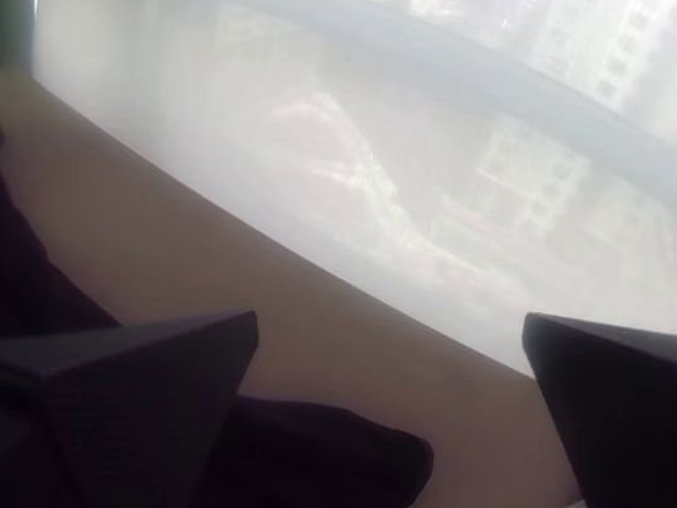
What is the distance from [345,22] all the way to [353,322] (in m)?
0.39

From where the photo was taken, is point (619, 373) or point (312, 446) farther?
point (312, 446)

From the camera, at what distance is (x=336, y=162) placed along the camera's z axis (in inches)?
25.47

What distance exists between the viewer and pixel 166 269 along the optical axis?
38.8cm

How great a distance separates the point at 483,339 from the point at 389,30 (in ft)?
1.65

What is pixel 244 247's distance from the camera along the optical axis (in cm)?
43.0

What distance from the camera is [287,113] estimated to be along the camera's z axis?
63.9cm

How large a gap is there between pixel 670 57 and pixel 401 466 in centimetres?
48.4

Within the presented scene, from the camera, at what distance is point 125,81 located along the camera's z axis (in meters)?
0.79

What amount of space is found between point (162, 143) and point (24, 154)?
39.1cm

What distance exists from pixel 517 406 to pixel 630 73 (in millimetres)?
382

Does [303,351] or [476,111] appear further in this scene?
[476,111]

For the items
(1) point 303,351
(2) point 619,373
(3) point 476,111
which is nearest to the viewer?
(2) point 619,373

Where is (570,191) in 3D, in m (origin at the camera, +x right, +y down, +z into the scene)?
(0.297, -0.077, 0.498)

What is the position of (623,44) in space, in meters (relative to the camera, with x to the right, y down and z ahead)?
(0.310, -0.228, 0.362)

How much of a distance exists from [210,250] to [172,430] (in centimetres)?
35.9

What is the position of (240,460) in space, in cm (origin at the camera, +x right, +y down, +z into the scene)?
(-6.8, 13.7, 26.0)

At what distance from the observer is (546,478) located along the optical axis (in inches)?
12.02

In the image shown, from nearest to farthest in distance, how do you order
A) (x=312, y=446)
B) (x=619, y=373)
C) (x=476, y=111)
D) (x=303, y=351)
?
(x=619, y=373) → (x=312, y=446) → (x=303, y=351) → (x=476, y=111)

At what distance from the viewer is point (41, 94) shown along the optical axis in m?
0.54

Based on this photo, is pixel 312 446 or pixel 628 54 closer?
pixel 312 446

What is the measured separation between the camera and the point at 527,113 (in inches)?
18.83

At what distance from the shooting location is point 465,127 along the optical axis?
0.53 m
